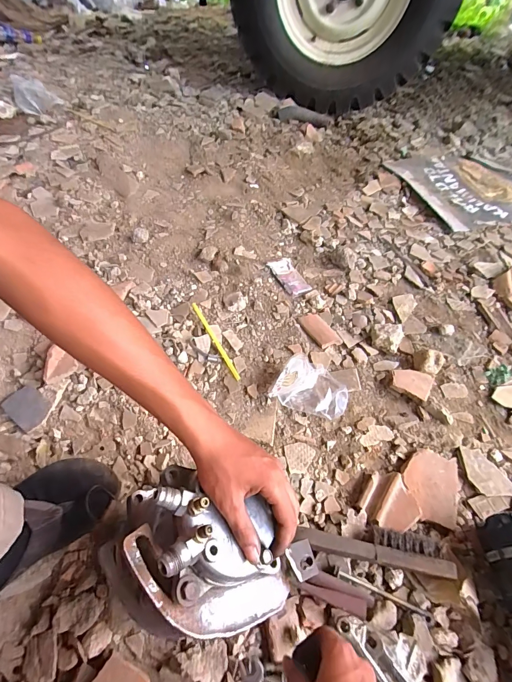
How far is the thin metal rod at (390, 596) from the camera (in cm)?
45.6
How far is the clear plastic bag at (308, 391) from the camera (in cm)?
61.1
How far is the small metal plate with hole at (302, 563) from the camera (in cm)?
39.9
